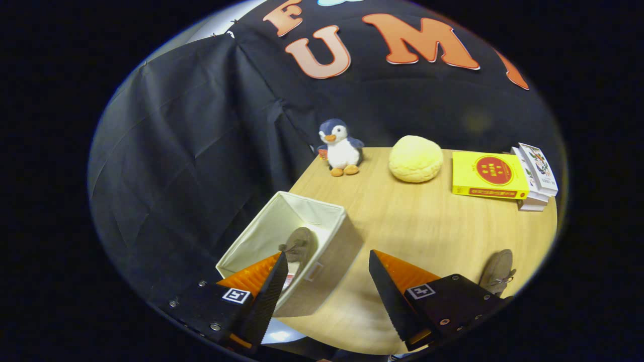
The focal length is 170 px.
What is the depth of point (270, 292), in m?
0.083
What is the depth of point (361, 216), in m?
0.452
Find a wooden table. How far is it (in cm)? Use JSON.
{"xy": [427, 227], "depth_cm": 34.6}
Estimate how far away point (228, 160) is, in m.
0.732
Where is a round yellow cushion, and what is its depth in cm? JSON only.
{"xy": [415, 158], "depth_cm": 40.0}
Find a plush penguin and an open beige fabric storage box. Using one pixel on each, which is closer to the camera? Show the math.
Plush penguin: pixel (340, 147), depth ≈ 56.1 cm
Open beige fabric storage box: pixel (332, 242), depth ≈ 25.4 cm
Compare the depths: 25.4 < 56.1
Closer: open beige fabric storage box
